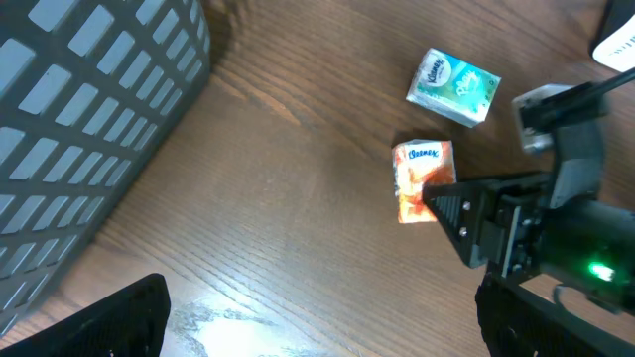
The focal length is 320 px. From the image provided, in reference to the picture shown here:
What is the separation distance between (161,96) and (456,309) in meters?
0.325

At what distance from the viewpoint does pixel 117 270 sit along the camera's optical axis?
30.6cm

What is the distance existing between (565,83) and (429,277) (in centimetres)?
25.4

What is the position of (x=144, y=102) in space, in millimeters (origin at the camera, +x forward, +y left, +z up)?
(236, 129, 56)

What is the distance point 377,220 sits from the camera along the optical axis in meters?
0.318

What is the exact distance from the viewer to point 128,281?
0.305 metres

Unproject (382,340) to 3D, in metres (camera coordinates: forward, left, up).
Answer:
(0.302, -0.059, -0.152)

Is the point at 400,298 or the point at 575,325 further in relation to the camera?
the point at 400,298

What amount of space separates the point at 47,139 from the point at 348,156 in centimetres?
23.4

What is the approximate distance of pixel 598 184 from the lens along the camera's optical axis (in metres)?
0.201

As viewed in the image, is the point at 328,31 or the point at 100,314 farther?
the point at 328,31

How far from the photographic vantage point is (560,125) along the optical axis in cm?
19.6

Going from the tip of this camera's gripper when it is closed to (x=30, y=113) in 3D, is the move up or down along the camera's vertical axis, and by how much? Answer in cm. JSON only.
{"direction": "up", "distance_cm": 6.6}

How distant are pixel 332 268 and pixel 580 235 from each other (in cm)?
19.5

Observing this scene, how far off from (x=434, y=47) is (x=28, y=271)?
409 mm

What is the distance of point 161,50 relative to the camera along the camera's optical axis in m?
0.218

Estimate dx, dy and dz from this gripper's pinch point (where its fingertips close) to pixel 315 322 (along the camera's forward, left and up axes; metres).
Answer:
(0.208, 0.004, -0.102)

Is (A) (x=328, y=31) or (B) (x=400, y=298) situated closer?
(B) (x=400, y=298)

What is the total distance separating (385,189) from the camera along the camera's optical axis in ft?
1.055

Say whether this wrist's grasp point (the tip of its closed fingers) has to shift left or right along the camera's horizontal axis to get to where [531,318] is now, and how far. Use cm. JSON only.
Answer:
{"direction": "right", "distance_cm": 4.8}

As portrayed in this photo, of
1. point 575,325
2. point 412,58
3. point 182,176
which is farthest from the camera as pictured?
point 412,58

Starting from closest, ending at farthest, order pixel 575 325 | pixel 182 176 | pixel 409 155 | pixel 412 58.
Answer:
pixel 575 325 < pixel 409 155 < pixel 182 176 < pixel 412 58

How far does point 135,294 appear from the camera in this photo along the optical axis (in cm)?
8.2

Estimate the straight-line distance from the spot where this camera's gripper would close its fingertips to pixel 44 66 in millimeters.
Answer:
161

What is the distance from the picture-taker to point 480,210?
221 mm

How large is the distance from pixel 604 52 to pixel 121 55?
439mm

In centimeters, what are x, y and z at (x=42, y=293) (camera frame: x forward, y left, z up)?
(28.1, 24.5, -10.0)
